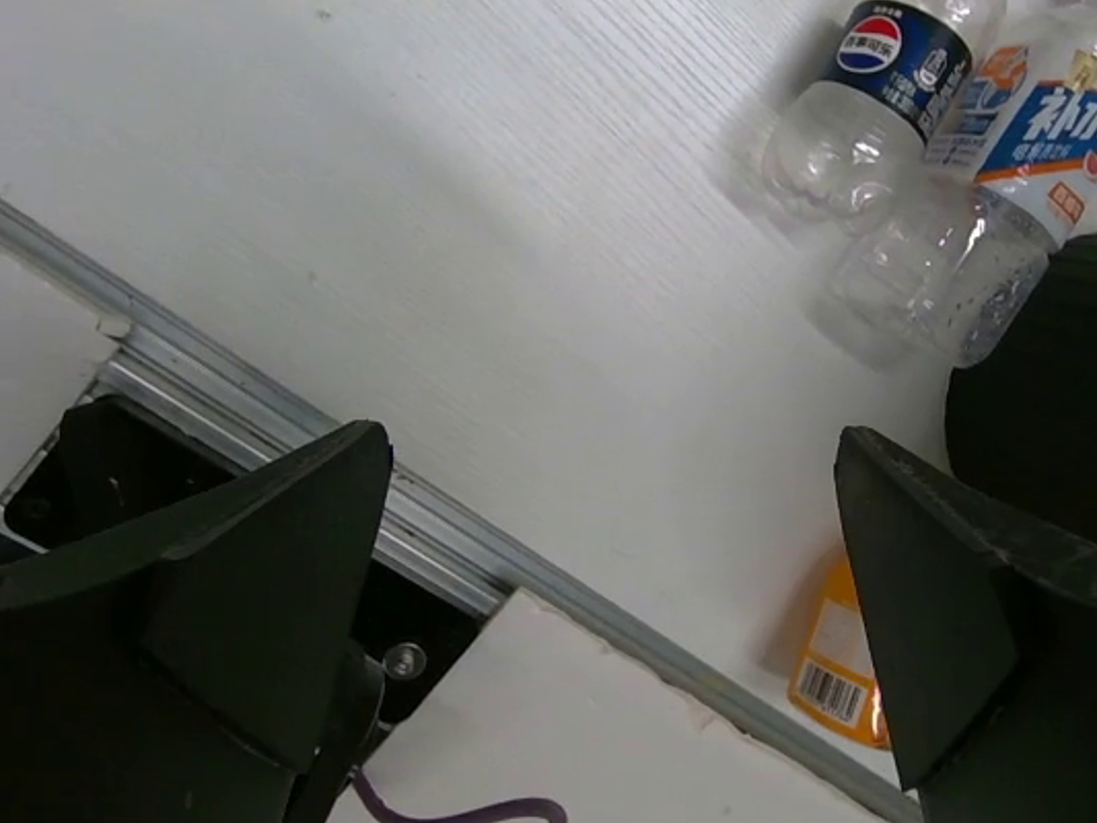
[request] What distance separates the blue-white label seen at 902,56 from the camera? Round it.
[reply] about 13 inches
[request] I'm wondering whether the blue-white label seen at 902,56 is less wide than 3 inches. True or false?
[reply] true
